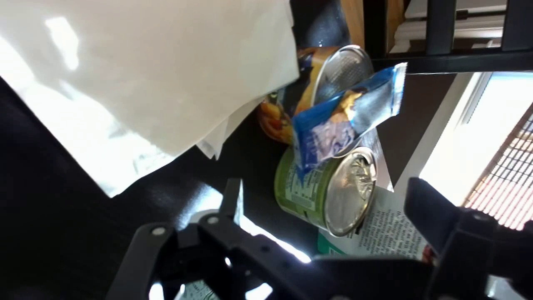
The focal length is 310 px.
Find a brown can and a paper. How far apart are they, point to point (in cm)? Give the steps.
Brown can: at (343, 68), depth ≈ 22.3 cm
Paper: at (187, 62), depth ≈ 19.3 cm
Gap across the image ≈ 10.6 cm
Depth gap = 22.3 - 19.3 = 3.0 cm
Distance = sqrt(gap across the image^2 + depth gap^2) = sqrt(10.6^2 + 3.0^2) = 11.0 cm
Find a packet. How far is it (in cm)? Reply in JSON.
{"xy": [345, 121], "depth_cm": 21.6}
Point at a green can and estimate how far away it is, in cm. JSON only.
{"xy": [327, 189], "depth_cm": 24.7}
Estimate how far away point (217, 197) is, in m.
0.246
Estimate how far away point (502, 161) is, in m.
1.227
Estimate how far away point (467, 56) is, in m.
0.585
